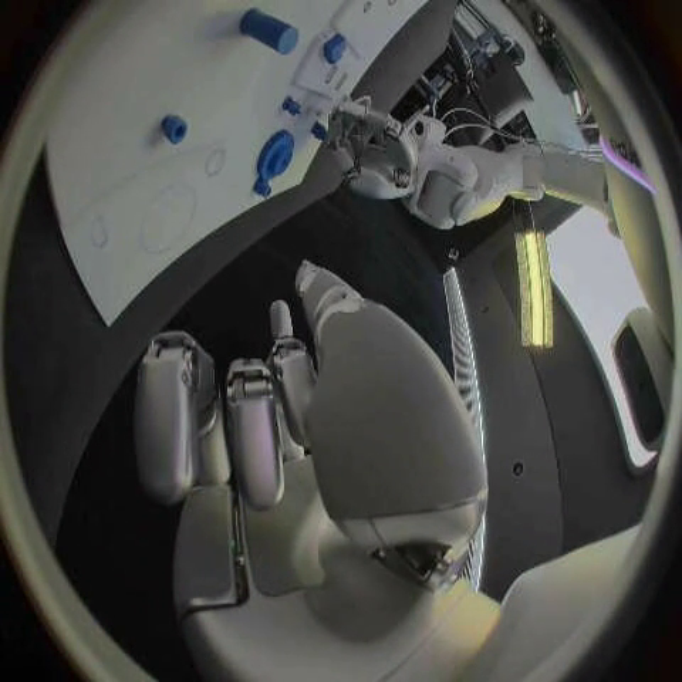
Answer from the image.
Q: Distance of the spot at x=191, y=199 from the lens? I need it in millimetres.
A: ~138 mm
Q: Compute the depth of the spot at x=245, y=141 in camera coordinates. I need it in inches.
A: ~5.8 in
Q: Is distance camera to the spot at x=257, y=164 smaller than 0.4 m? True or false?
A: true
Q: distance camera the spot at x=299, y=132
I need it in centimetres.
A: ~21.7 cm
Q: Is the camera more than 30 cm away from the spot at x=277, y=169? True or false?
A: false
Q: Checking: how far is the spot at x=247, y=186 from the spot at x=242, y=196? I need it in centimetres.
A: ~1.4 cm
